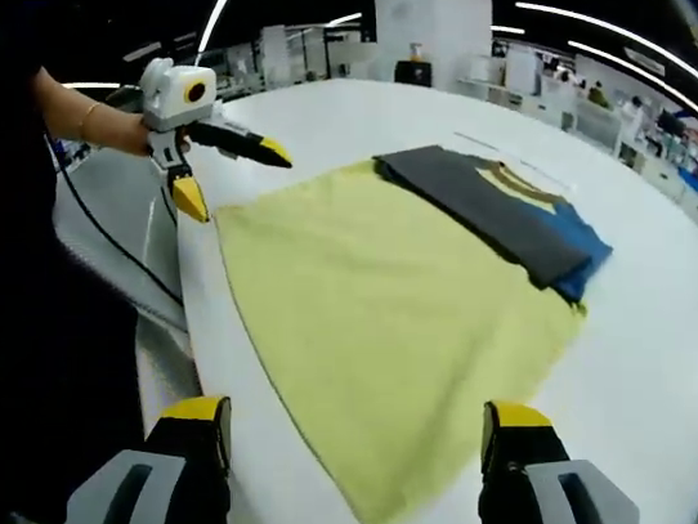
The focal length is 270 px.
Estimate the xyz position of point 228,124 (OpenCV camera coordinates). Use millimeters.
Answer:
(-140, -163, 269)

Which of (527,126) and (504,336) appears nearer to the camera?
(504,336)

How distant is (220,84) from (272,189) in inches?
209.69

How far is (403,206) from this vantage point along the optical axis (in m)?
0.30

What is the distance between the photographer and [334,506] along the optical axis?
103 mm

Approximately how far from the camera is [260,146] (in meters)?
0.28

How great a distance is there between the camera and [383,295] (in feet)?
0.69

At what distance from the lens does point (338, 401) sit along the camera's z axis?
152 millimetres

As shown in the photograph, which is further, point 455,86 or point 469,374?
point 455,86

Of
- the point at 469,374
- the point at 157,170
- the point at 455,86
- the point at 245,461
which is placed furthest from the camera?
the point at 455,86

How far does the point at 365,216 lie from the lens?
0.29 m

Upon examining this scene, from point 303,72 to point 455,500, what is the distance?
21.385 feet

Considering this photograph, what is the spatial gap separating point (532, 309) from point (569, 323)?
0.132 ft

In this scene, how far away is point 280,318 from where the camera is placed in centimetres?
20.3

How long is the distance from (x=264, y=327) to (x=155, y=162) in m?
0.19

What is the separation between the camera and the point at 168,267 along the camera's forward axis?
0.859ft

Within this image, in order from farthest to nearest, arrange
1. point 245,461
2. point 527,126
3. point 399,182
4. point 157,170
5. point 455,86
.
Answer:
point 455,86, point 527,126, point 399,182, point 157,170, point 245,461

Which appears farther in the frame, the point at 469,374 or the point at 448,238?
the point at 448,238

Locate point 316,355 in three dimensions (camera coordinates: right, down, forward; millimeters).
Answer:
(-22, 63, 176)

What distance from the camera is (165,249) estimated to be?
281 mm

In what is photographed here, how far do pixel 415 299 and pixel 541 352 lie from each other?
0.355 ft

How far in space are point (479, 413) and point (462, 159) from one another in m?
0.39

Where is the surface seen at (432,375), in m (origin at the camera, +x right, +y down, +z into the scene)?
(0.053, 0.072, 0.158)
